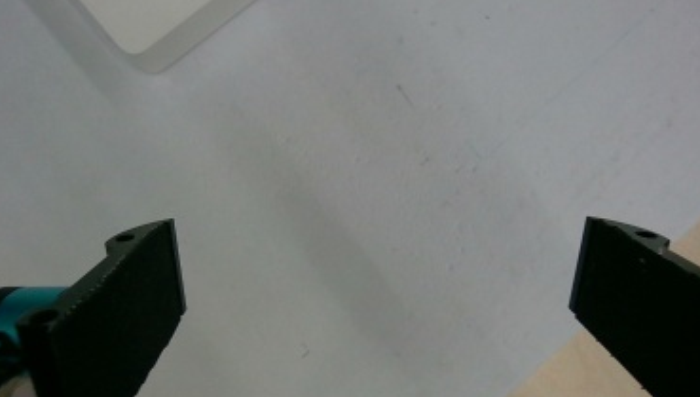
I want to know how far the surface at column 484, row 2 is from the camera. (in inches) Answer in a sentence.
I'd estimate 9.8in.

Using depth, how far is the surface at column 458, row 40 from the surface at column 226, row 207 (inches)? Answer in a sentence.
The distance is about 6.5in.

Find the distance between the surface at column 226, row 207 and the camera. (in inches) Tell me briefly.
Looks like 8.8in.

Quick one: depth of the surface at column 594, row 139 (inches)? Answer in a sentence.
It's 10.2in away.

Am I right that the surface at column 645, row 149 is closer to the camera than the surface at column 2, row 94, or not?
No

